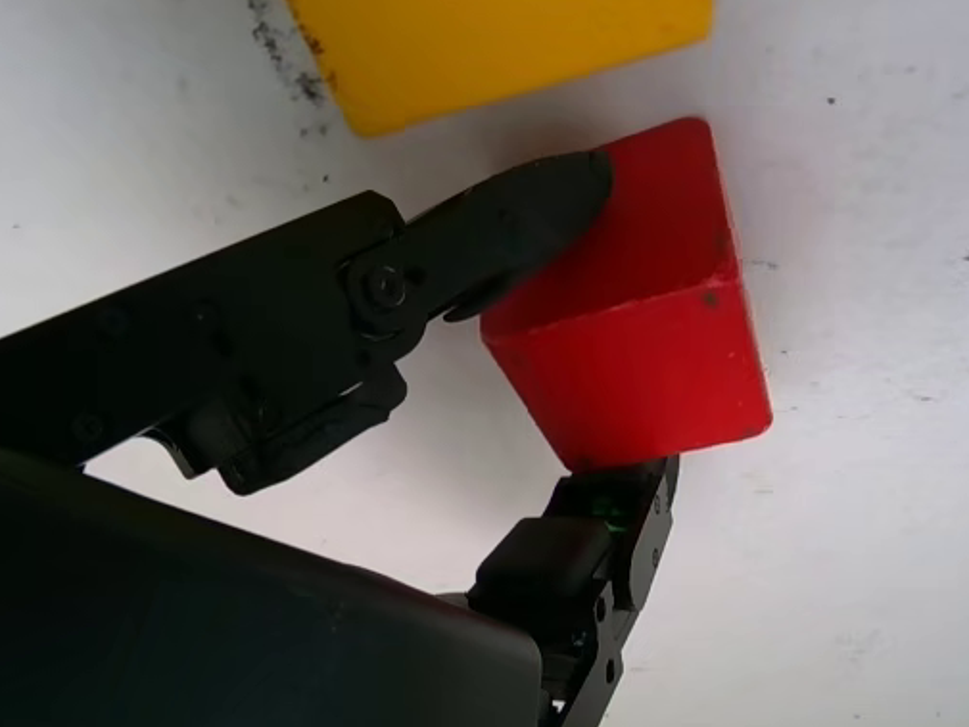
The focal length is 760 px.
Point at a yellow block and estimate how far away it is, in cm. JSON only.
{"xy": [484, 41], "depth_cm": 9.1}
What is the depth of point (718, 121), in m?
0.15
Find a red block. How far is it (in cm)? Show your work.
Location: (638, 340)
Endpoints: (480, 328), (741, 273)
Size in pixels = sqrt((741 - 480)^2 + (328 - 273)^2) = 267 px
Actual size ≈ 4.3 cm
Depth = focal length * actual size / size in pixels = 760 * 4.3 / 267 = 12.2 cm
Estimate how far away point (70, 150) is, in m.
0.16
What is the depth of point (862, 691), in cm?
42.3
